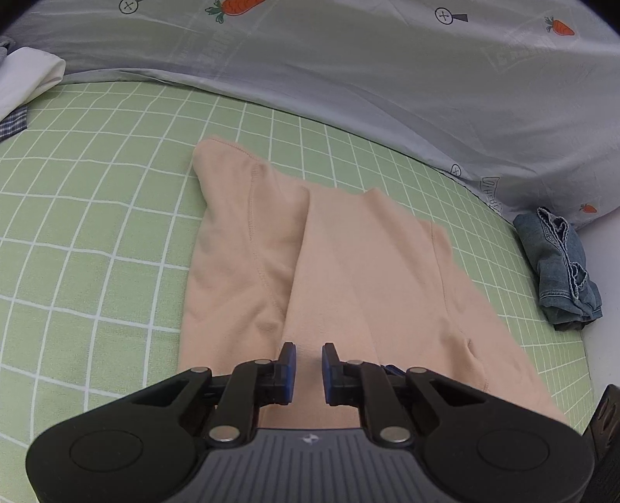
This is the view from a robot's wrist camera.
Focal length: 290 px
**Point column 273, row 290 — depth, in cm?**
19.3 cm

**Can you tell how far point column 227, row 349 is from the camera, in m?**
0.165 m

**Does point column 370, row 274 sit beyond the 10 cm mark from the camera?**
yes

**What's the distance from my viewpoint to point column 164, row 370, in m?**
0.154 m

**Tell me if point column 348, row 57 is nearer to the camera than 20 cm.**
no

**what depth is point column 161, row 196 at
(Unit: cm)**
20.7 cm

